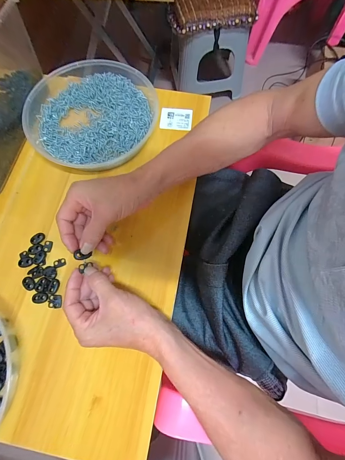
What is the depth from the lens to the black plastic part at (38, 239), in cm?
35.9
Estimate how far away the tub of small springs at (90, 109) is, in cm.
41.0
